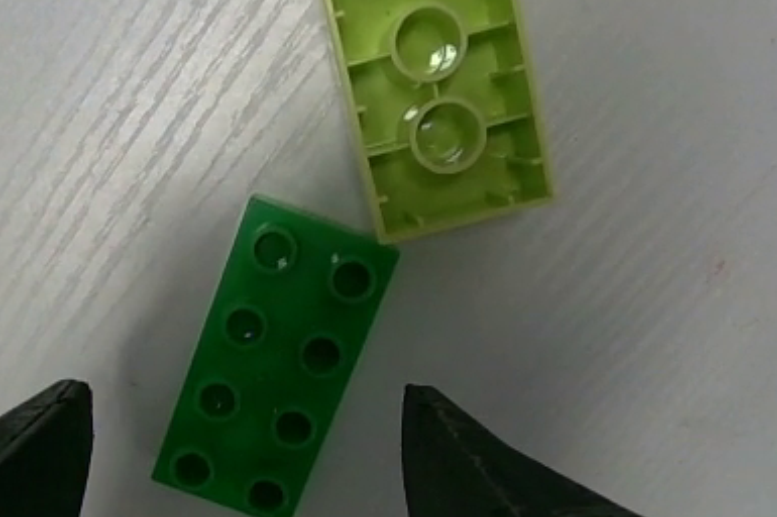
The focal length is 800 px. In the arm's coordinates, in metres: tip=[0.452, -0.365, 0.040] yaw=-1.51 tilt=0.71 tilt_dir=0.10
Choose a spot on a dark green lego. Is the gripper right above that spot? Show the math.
Dark green lego: pixel (301, 285)
Where the gripper would land: (247, 386)
Error right in the image ≈ 0.010 m
Error up in the image ≈ 0.021 m
Image right, in the arm's axes = (cos(yaw), sin(yaw)) = (cos(-1.51), sin(-1.51)) = (0.061, -0.998)
Image up, in the arm's axes = (-sin(yaw), cos(yaw)) = (0.998, 0.061)
Move = error right × image right + error up × image up = 0.010 × (0.061, -0.998) + 0.021 × (0.998, 0.061) = (0.022, -0.009) m
New position = tip + move = (0.452, -0.365) + (0.022, -0.009) = (0.474, -0.374) m
Distance to move = √(0.022² + (-0.009)²) = 0.024 m
Lined up (within 0.02 m)? 0.024 ≥ 0.02, so no
